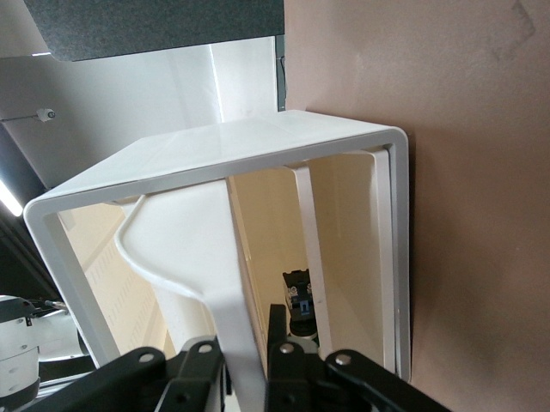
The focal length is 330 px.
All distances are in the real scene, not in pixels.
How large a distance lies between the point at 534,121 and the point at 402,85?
0.125 m

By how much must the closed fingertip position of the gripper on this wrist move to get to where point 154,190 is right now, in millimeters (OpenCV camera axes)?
(-82, -76, 83)

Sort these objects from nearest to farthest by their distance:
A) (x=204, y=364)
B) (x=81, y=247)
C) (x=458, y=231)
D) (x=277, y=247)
1. (x=204, y=364)
2. (x=458, y=231)
3. (x=81, y=247)
4. (x=277, y=247)

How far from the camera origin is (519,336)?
196mm

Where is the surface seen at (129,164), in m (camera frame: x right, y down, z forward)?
(-0.142, -0.043, 0.318)

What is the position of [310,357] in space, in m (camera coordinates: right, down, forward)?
(0.012, 0.054, 0.121)

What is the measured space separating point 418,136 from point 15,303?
0.616m

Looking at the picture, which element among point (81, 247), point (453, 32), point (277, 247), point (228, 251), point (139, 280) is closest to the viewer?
point (228, 251)

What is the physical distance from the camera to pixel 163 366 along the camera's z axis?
0.366ft

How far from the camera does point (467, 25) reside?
19.2 cm

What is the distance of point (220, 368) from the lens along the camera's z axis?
111mm

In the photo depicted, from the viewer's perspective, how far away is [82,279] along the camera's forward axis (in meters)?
0.273

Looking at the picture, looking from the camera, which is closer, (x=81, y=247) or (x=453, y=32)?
(x=453, y=32)

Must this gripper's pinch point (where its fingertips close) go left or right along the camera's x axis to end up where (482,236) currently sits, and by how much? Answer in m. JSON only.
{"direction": "right", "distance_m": 0.142}

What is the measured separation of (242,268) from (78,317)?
0.656 feet

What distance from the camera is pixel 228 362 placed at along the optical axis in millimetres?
123

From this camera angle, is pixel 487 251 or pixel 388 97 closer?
pixel 487 251

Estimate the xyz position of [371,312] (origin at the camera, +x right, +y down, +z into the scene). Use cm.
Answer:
(10.7, 11.7, 37.7)

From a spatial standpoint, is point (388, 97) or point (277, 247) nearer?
point (388, 97)

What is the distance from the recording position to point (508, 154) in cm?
18.1

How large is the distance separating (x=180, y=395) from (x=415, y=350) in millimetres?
311

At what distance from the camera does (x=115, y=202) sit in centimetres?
25.0

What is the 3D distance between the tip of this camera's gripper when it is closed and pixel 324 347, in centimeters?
19.1

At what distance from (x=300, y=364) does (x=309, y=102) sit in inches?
19.14

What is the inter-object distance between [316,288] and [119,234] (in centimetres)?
18.3

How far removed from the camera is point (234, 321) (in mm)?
120

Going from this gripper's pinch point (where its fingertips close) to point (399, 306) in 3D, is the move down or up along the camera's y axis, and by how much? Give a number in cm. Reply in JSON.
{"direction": "down", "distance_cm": 3.2}
